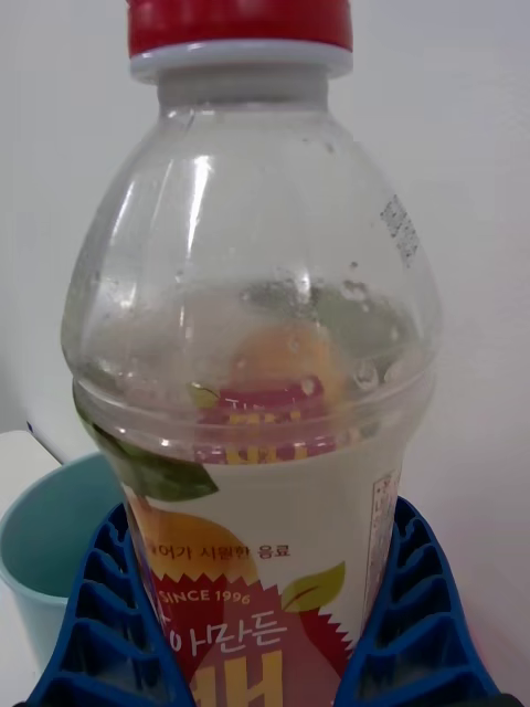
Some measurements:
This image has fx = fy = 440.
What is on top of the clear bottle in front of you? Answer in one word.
Cap

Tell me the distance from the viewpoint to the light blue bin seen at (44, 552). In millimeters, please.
approx. 335 mm

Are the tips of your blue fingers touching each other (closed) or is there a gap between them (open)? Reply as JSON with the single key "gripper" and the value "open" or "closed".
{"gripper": "open"}

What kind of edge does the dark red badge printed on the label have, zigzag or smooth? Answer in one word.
Zigzag

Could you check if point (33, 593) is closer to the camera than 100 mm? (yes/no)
no

